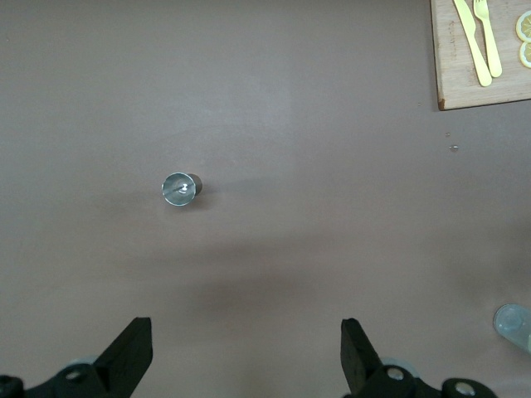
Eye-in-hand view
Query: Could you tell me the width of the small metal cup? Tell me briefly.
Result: Somewhere near 5.9cm.
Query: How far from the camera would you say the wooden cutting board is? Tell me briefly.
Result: Estimated at 58.1cm.
